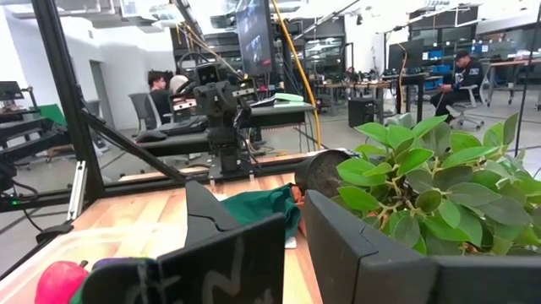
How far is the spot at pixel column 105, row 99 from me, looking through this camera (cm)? 484.6 centimeters
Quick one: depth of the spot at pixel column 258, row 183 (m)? 0.728 meters
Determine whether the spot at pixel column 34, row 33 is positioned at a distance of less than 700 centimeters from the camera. Yes
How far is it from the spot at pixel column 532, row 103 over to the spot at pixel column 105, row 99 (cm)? 719.1 centimeters
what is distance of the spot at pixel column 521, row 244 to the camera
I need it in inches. 9.3 inches
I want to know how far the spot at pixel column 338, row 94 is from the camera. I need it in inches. 199.5 inches
